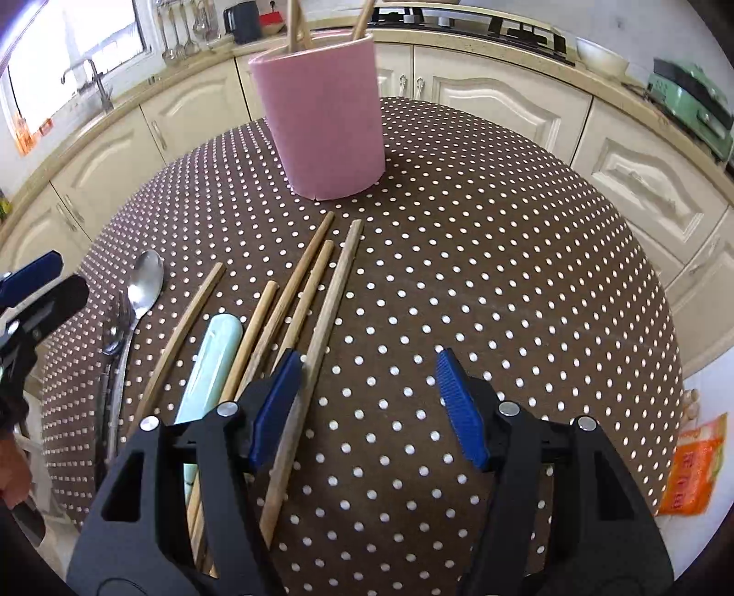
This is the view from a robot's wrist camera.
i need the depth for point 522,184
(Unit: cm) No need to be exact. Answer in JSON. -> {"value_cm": 19}
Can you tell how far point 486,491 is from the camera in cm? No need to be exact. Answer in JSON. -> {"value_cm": 8}
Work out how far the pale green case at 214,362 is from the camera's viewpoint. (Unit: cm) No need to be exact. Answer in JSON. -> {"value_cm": 12}
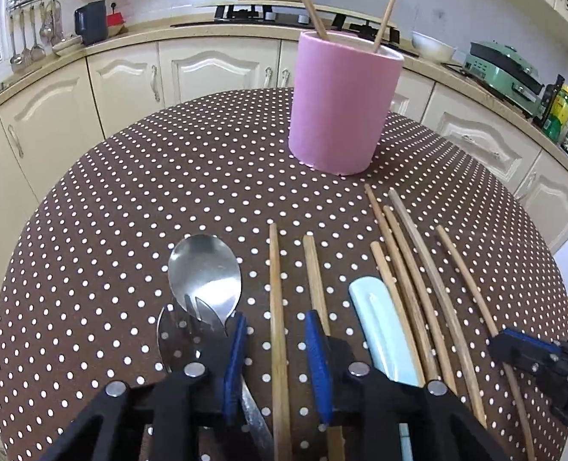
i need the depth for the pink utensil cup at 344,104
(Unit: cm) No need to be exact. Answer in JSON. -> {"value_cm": 17}
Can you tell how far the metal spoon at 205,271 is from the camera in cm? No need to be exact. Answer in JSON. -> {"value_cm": 13}
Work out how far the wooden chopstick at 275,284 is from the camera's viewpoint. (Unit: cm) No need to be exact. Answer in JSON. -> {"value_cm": 14}
